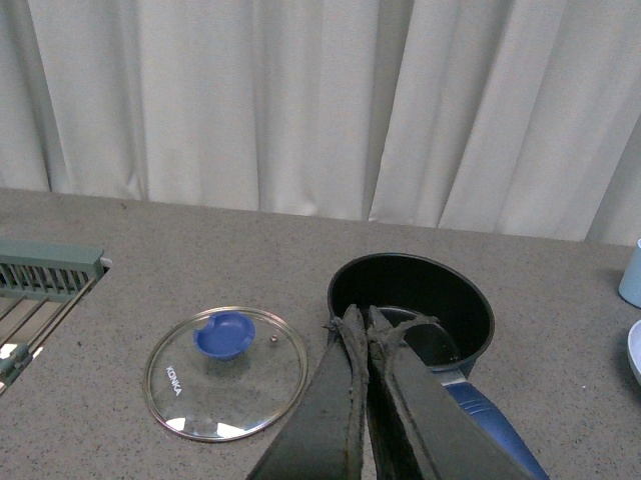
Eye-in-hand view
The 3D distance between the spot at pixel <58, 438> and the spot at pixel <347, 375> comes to 40.0 centimeters.
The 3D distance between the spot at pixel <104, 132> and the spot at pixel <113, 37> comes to 14.9 centimeters.
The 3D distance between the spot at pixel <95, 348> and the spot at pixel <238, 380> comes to 17.0 centimeters.
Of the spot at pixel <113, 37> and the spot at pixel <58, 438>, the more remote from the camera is the spot at pixel <113, 37>.
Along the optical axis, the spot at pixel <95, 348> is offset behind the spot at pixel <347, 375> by 37.0 centimeters.
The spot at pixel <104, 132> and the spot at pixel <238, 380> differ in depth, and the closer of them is the spot at pixel <238, 380>.
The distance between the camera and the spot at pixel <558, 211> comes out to 67.5 centimeters.
